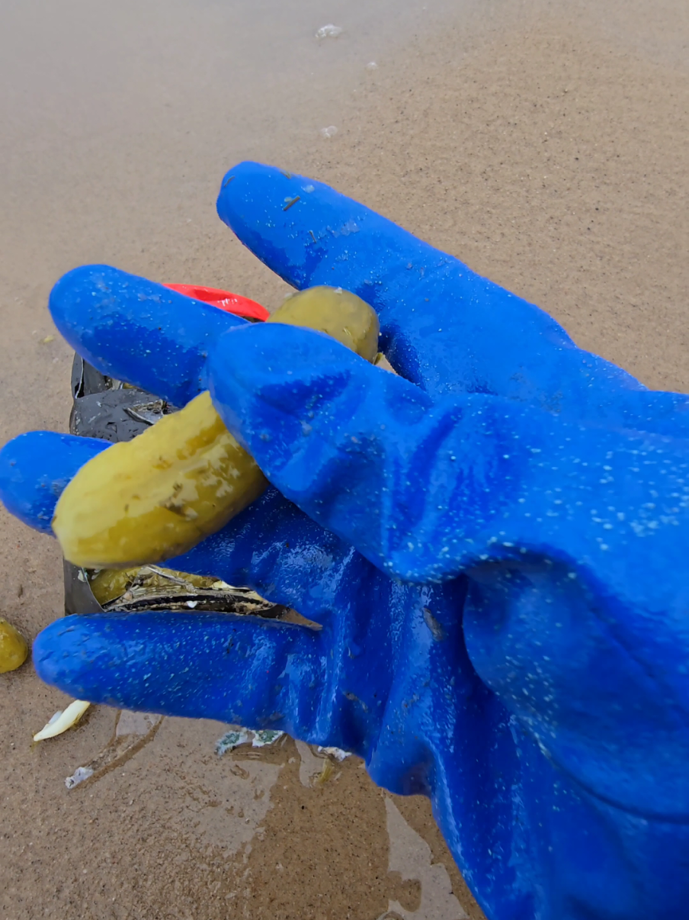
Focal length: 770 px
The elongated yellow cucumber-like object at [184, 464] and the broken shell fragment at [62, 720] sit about 17.6cm from each other.
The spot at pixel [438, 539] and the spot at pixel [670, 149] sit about 37.8cm from each other.
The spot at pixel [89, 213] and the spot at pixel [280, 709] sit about 34.4cm from each other.
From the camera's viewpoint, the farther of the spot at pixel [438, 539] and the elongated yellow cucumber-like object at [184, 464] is the elongated yellow cucumber-like object at [184, 464].
